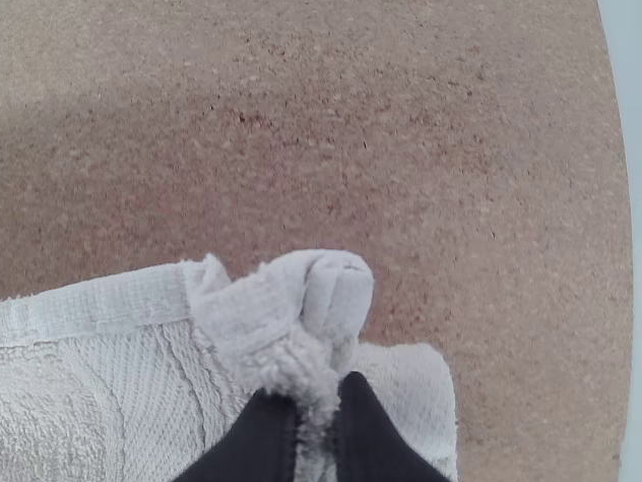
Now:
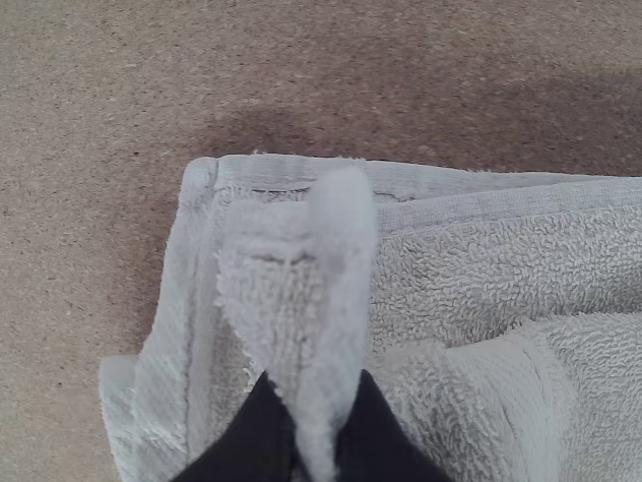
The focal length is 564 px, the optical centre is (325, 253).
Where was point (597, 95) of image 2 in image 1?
[216, 24]
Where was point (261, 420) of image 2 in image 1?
on the gripper
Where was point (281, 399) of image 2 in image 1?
on the gripper
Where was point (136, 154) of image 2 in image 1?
out of view
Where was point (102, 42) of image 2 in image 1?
out of view
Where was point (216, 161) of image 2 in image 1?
out of view
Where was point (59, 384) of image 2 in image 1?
out of view
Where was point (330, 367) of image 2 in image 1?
moved
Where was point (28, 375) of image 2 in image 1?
out of view
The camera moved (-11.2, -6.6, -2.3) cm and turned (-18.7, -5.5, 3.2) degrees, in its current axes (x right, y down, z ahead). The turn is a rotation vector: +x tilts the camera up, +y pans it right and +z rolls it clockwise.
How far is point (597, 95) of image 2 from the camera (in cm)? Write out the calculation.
Match in image 1: (216, 24)
Lens distortion: too large to triangulate
Estimated depth ~ 15.2 cm
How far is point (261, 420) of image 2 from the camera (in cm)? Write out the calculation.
Match in image 1: it moves with the camera, so can't triangulate
Estimated depth ~ 7.0 cm
